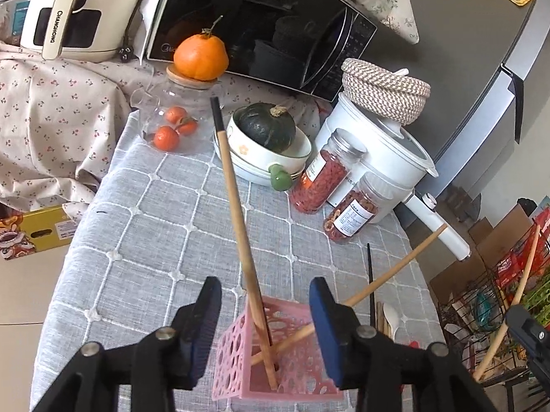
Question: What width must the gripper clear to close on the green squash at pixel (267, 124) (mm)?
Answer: 100 millimetres.

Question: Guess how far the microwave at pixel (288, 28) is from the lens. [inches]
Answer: 15.5 inches.

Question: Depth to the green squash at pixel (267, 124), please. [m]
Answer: 0.384 metres.

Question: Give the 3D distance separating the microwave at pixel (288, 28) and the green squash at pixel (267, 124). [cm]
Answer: 22.4 centimetres.

